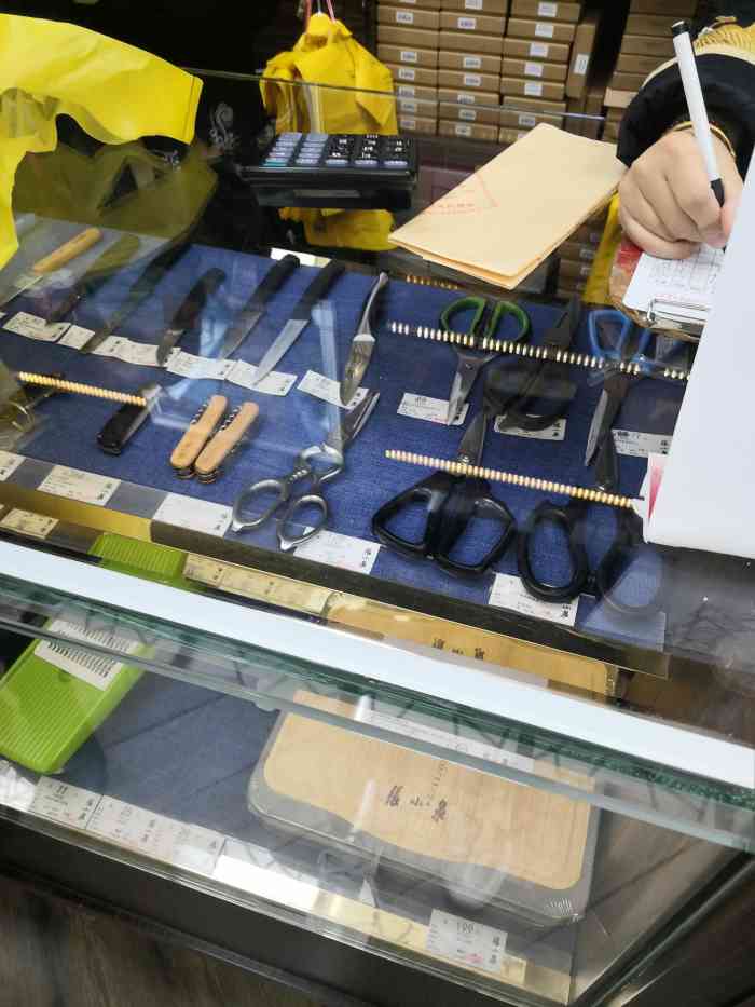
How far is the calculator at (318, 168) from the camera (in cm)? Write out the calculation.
Edge pixels: (242, 169), (416, 174)
Real size ≈ 13.5 cm
Size in the image = √((416 − 242)² + (174 − 169)²) = 174 px
Focal length ≈ 760 px
Depth = focal length × real size ÷ size in the image = 760 × 13.5 ÷ 174 = 59.0 cm
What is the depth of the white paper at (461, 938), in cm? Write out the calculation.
Edge pixels: (427, 930), (506, 956)
Real size ≈ 8.5 cm
Size in the image = √((506 − 427)² + (956 − 930)²) = 83 px
Depth = focal length × real size ÷ size in the image = 760 × 8.5 ÷ 83 = 77.8 cm
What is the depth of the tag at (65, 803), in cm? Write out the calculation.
Edge pixels: (34, 794), (93, 814)
Real size ≈ 7.3 cm
Size in the image = √((93 − 34)² + (814 − 794)²) = 62 px
Depth = focal length × real size ÷ size in the image = 760 × 7.3 ÷ 62 = 89.5 cm
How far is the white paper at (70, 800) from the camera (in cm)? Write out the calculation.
Edge pixels: (34, 793), (93, 814)
Real size ≈ 7.3 cm
Size in the image = √((93 − 34)² + (814 − 793)²) = 63 px
Depth = focal length × real size ÷ size in the image = 760 × 7.3 ÷ 63 = 88.1 cm
